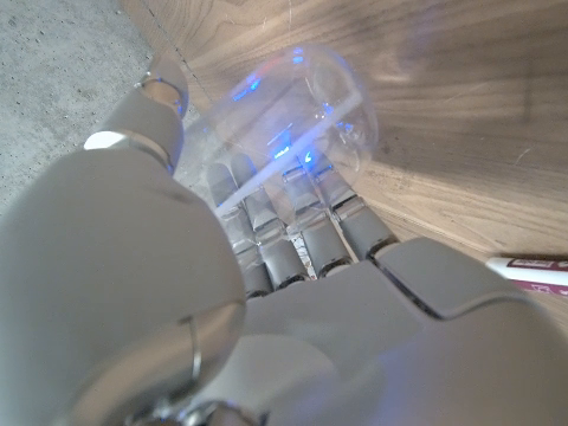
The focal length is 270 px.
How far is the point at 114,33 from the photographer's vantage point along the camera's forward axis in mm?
619

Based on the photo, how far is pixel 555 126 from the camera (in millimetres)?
107

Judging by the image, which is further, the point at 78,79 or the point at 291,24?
the point at 78,79

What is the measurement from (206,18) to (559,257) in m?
0.36

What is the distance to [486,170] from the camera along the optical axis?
0.14 m

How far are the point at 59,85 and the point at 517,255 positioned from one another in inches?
32.72

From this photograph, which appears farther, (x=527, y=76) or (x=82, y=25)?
(x=82, y=25)

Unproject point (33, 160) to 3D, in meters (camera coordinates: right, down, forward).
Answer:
(-0.574, -0.110, 0.619)

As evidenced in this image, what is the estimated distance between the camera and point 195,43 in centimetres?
38.7

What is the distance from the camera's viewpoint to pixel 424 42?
12.7 centimetres

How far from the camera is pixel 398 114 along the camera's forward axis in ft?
0.56

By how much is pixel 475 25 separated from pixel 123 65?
747 millimetres

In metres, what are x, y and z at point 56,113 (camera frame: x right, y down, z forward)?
(-0.515, -0.207, 0.612)

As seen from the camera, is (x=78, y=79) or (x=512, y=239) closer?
(x=512, y=239)

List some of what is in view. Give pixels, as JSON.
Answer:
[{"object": "bottle", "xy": [296, 104]}]

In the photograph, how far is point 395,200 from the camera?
24.1cm

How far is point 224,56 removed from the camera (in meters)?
0.34
